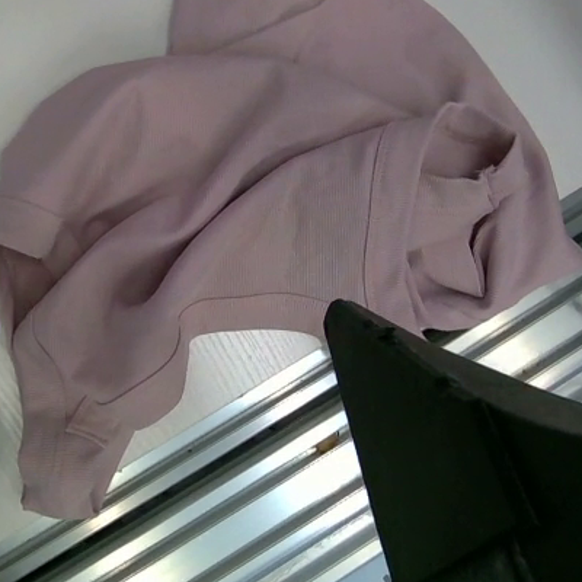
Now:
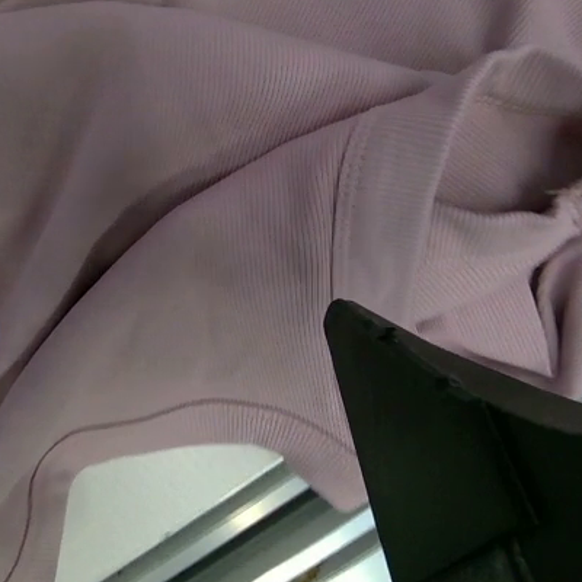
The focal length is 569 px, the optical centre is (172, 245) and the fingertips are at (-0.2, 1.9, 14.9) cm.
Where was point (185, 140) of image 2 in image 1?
[303, 126]
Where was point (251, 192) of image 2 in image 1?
[332, 155]
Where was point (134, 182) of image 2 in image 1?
[274, 144]
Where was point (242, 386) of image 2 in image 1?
[306, 281]
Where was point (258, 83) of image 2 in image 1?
[339, 106]
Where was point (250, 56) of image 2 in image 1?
[336, 93]
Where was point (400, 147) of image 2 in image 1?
[406, 138]
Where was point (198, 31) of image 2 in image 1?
[312, 78]
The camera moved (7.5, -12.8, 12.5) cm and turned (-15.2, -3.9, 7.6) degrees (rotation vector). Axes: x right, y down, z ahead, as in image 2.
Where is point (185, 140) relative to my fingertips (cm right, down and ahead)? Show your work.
In image 1: (303, 126)
Lens distortion: small
Corrected for the turn = (303, 126) rotated by (15.2, 3.9, -7.6) degrees = (331, -71)
Shift in y = -71 − 140 = -211 px
Pixels from centre = -71 − 245 = -316 px
Depth = (focal length × move down − pixels from centre × move ahead) / shift = (569 × (-12.8) − (-316) × 12.5) / (-211) = (-7283.2 − (-3950)) / (-211) = -3333.2 / (-211) = 15.8 cm
Right of the camera = (x − centre x) × depth / focal length = (185 − 172) × 15.8 / 569 = 0.4 cm
Down from the camera = (y − centre y) × depth / focal length = (140 − 245) × 15.8 / 569 = -2.9 cm
Offset = (right, down, depth) − fingertips = (0.4, -2.9, 15.8) − (-0.2, 1.9, 14.9) = (0.6, -4.8, 0.9) cm
Between the fingers? no
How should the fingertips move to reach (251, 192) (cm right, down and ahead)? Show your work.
In image 1: (332, 155)
Lens distortion: small
Corrected for the turn = (332, 155) rotated by (15.2, 3.9, -7.6) degrees = (366, -41)
Shift in y = -41 − 192 = -233 px
Pixels from centre = -41 − 245 = -286 px
Depth = (focal length × move down − pixels from centre × move ahead) / shift = (569 × (-12.8) − (-286) × 12.5) / (-233) = (-7283.2 − (-3575)) / (-233) = -3708.2 / (-233) = 15.9 cm
Right of the camera = (x − centre x) × depth / focal length = (251 − 172) × 15.9 / 569 = 2.2 cm
Down from the camera = (y − centre y) × depth / focal length = (192 − 245) × 15.9 / 569 = -1.5 cm
Offset = (right, down, depth) − fingertips = (2.2, -1.5, 15.9) − (-0.2, 1.9, 14.9) = (2.4, -3.4, 1.0) cm
Between the fingers? no
